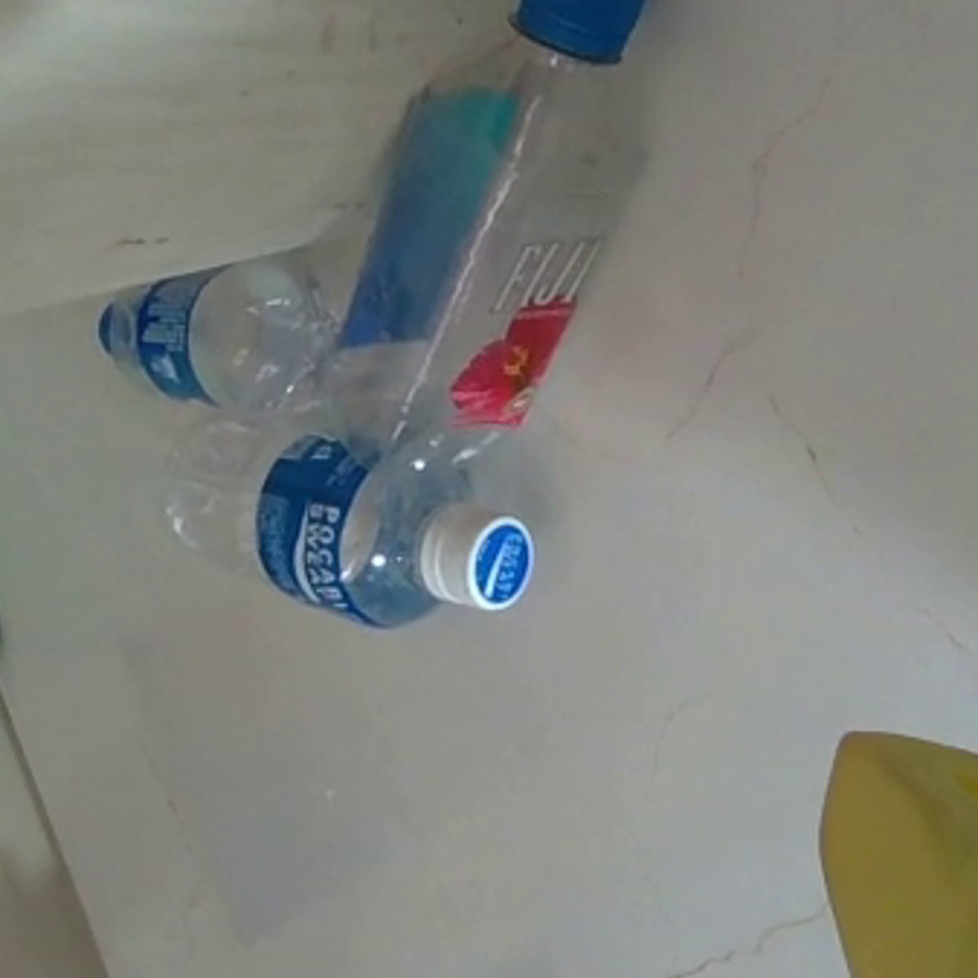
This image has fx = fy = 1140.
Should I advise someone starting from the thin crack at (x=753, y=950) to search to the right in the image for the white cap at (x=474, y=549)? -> no
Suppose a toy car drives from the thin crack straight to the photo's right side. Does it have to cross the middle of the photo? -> no
